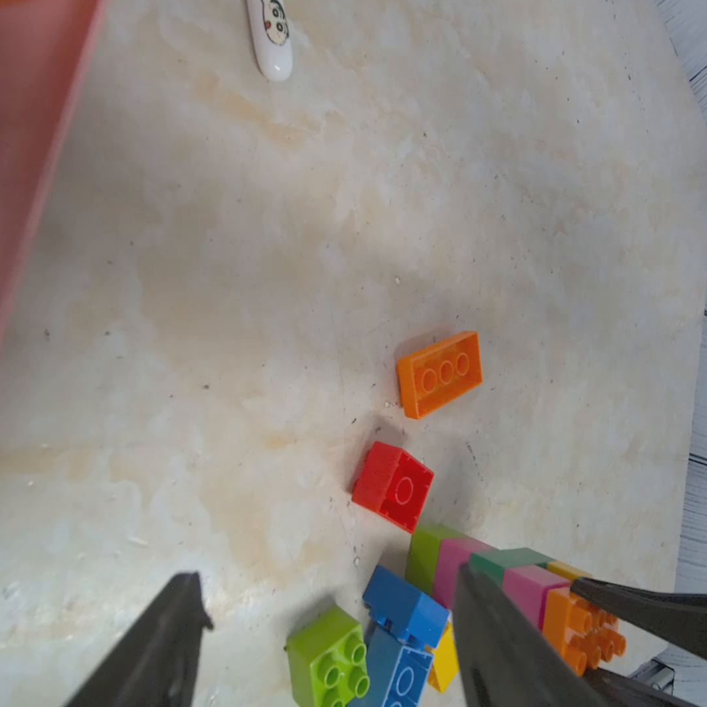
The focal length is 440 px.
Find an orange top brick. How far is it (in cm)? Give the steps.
Location: (441, 371)
Edge pixels: (430, 346), (452, 400)
Apparent span = √((452 - 430)² + (400 - 346)²) = 58 px
Real span ≈ 3.3 cm
Distance = focal length · real span / apparent span = 440 · 3.3 / 58 = 25.0 cm
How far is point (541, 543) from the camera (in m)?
0.359
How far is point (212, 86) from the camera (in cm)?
17.3
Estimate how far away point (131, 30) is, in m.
0.154
